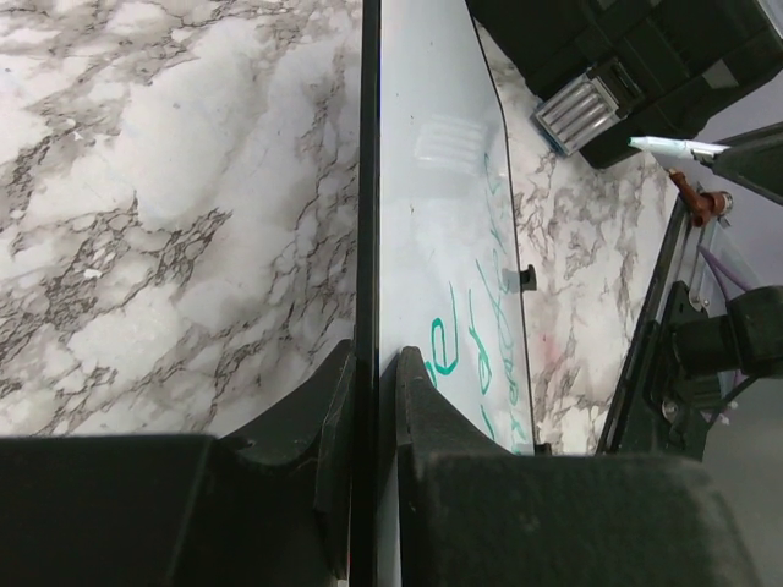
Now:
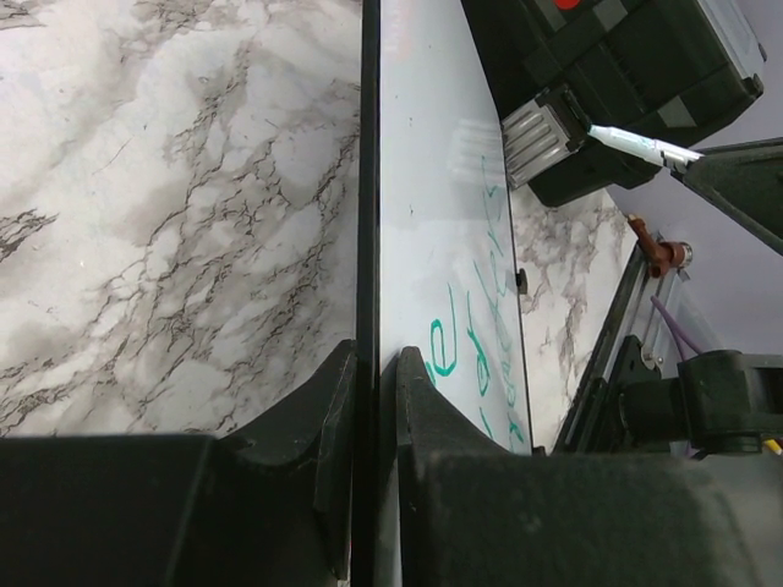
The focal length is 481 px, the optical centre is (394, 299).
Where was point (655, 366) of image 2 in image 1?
[702, 307]
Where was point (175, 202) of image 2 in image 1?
[309, 193]
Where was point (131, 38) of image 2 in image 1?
[257, 58]
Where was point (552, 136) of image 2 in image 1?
[601, 105]
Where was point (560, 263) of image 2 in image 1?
[612, 220]
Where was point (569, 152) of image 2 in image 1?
[619, 118]
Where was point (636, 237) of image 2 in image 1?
[678, 190]
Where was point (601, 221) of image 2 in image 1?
[645, 178]
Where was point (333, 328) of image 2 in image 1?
hidden
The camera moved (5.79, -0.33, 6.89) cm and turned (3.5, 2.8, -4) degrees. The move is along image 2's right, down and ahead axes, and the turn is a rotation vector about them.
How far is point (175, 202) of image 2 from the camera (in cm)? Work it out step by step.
Same point in image 1: (309, 193)
Lens distortion: small
Without the rotation = (309, 193) rotated by (-3.5, -2.8, 4) degrees = (292, 216)
Shift in x = 292 − 175 = 117 px
Pixels from centre = 292 − 394 = -102 px
Depth = (focal length × move right − pixels from centre × move ahead) / shift = (481 × 5.79 − (-102) × 6.89) / 117 = (2784.99 − (-702.78)) / 117 = 3487.77 / 117 = 29.8 cm
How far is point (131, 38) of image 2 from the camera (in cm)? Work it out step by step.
Same point in image 1: (257, 58)
Lens distortion: small
Without the rotation = (257, 58) rotated by (-3.5, -2.8, 4) degrees = (252, 81)
Shift in x = 252 − 131 = 121 px
Pixels from centre = 252 − 394 = -142 px
Depth = (focal length × move right − pixels from centre × move ahead) / shift = (481 × 5.79 − (-142) × 6.89) / 121 = (2784.99 − (-978.38)) / 121 = 3763.37 / 121 = 31.1 cm
